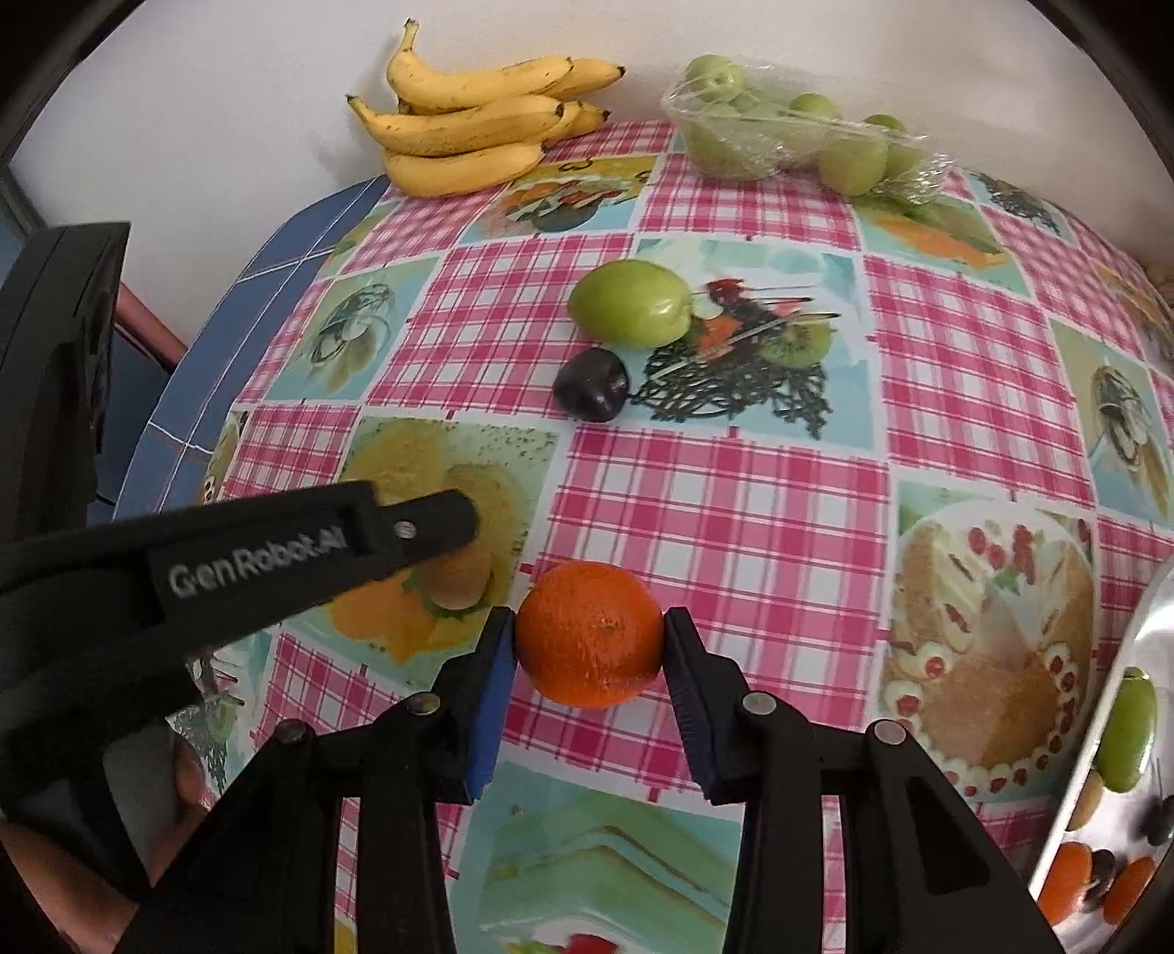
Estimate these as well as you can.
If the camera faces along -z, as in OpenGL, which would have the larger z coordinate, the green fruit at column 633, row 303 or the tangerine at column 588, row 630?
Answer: The tangerine
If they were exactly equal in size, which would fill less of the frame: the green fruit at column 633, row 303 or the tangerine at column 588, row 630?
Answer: The green fruit
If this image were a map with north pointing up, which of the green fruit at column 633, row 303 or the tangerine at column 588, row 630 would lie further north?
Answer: The green fruit
